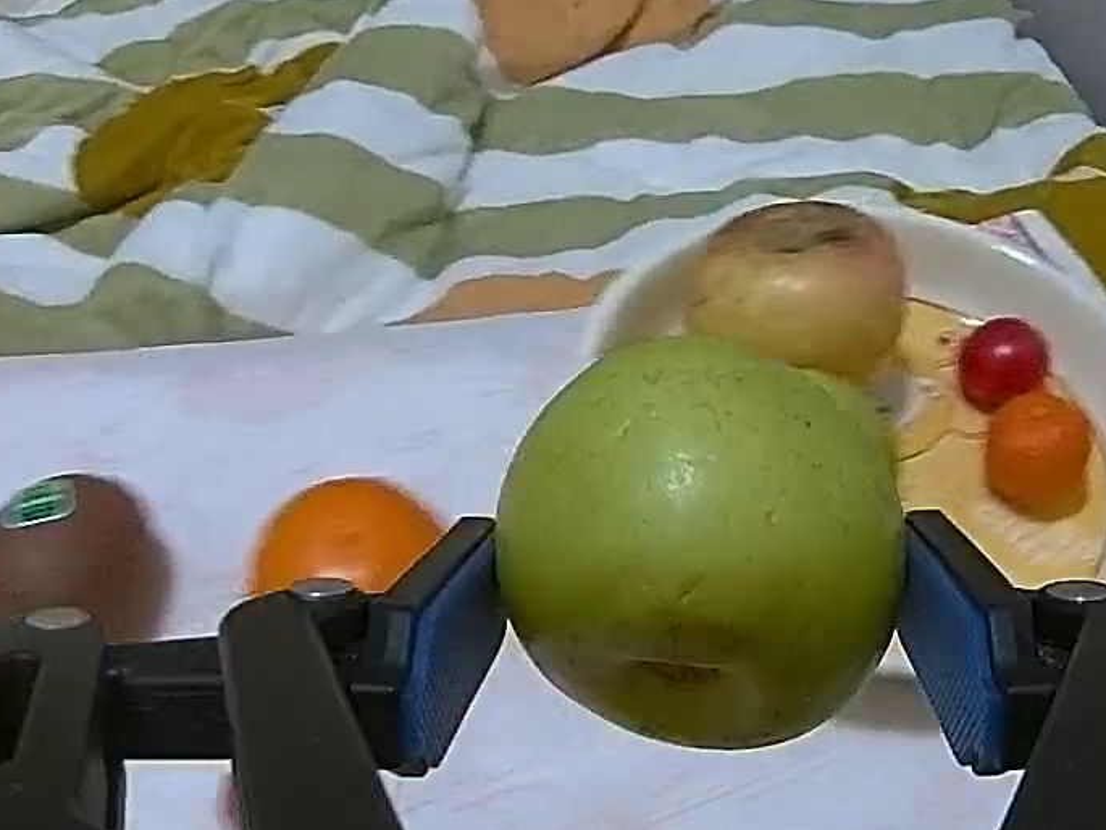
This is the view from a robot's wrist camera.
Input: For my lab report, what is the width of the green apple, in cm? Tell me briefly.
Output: It's about 4.7 cm across.
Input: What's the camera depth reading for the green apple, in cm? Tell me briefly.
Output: The depth is 12.4 cm.
